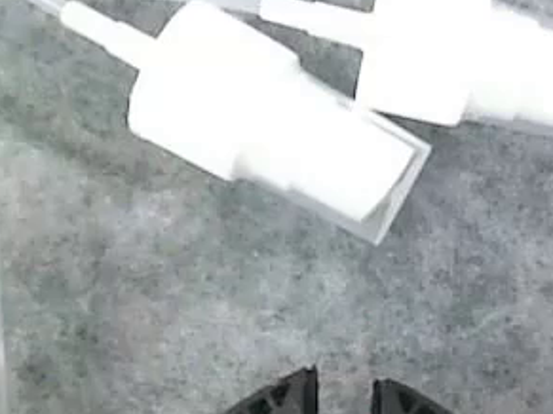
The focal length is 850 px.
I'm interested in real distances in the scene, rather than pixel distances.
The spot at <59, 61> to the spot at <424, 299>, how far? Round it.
0.07 metres

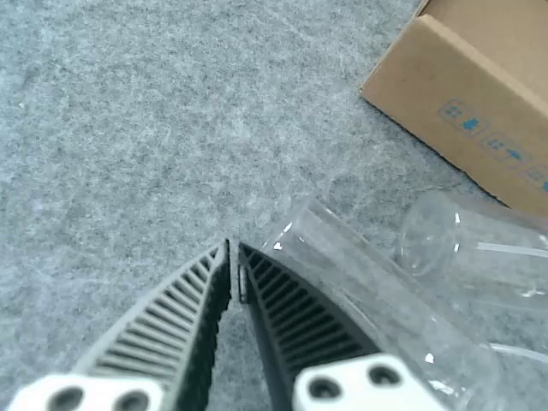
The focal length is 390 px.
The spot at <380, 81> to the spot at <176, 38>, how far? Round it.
0.09 metres

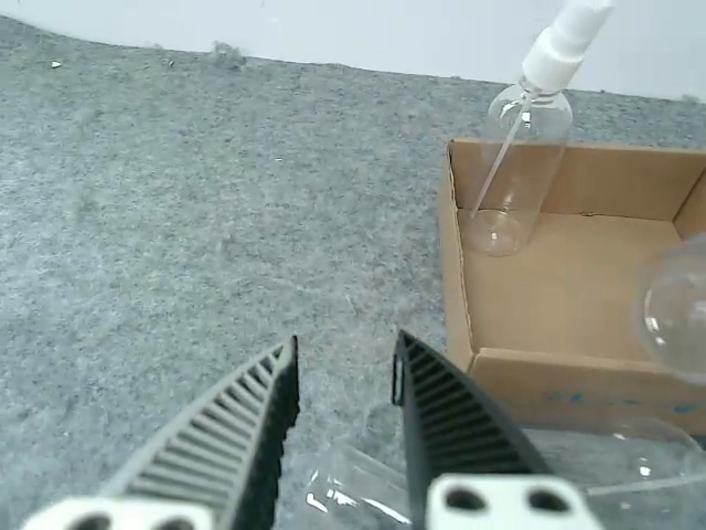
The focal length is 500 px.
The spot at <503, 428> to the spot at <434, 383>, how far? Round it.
0.02 metres

